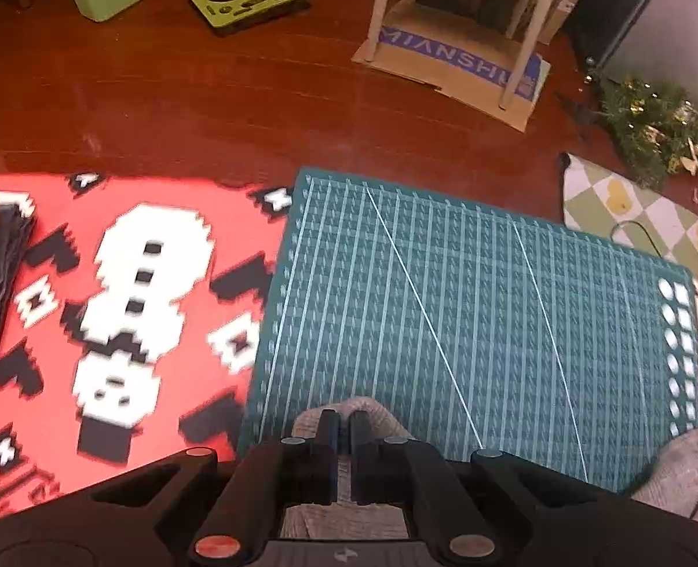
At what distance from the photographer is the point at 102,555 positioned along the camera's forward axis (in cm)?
4.8

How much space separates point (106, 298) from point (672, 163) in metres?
1.378

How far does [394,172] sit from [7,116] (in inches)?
44.54

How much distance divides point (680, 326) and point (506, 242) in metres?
0.154

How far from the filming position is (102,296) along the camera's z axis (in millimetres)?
210

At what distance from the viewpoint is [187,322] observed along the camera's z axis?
0.211 m

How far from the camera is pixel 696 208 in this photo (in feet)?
3.200

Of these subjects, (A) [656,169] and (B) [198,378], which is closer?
(B) [198,378]

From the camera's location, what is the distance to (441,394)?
0.209m

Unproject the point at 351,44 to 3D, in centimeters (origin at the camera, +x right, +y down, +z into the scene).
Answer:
(0.8, -65.2, 105.2)

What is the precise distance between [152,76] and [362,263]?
105.8cm

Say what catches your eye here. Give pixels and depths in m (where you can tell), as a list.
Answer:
- red patterned blanket (128, 323): 0.207 m
- grey garment (347, 517)
- green cutting mat (470, 323): 0.226 m
- wooden floor (207, 101): 0.943 m

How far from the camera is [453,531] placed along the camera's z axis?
62 millimetres

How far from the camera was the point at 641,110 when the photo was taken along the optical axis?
0.919 metres

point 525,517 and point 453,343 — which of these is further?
point 453,343

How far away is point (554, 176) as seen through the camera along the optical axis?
93.9cm

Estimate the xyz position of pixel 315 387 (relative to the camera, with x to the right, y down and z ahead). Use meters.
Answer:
(-0.016, 0.050, 0.204)

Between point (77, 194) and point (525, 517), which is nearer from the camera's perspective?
point (525, 517)
